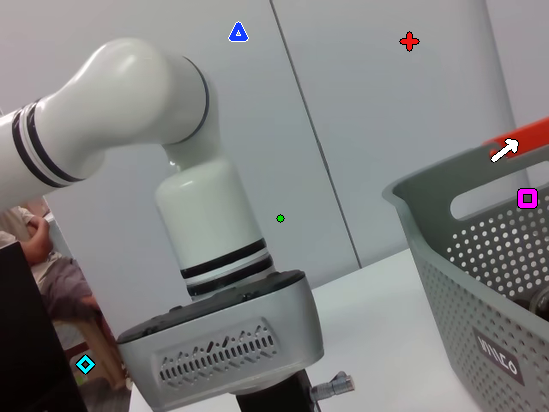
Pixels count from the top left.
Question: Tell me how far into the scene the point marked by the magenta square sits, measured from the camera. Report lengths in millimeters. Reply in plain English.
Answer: 526 mm or so.

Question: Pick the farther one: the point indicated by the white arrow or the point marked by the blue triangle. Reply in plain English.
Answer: That's the point marked by the blue triangle.

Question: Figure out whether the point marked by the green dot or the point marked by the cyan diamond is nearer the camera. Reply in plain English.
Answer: Looks like the point marked by the green dot.

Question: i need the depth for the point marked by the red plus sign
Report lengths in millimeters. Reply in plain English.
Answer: I'd estimate 744 mm.

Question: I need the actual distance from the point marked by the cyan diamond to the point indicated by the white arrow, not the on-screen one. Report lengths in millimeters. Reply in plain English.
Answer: Estimated: 2478 mm.

